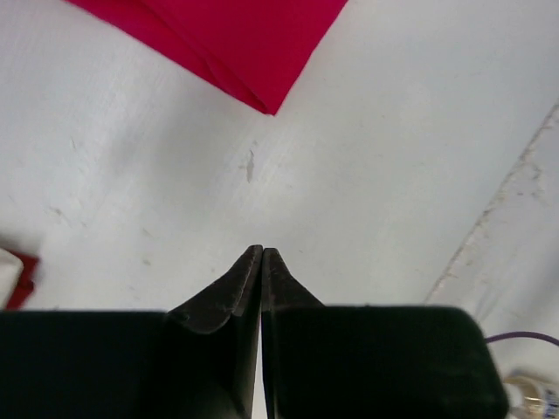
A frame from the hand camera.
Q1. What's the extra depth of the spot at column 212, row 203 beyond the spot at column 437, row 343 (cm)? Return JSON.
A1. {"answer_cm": 28.9}

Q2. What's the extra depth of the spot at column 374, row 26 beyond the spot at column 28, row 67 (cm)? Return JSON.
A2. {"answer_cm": 6.3}

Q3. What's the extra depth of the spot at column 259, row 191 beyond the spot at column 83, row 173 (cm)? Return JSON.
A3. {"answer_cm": 4.8}

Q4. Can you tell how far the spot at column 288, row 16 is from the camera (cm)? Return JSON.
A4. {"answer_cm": 27.4}

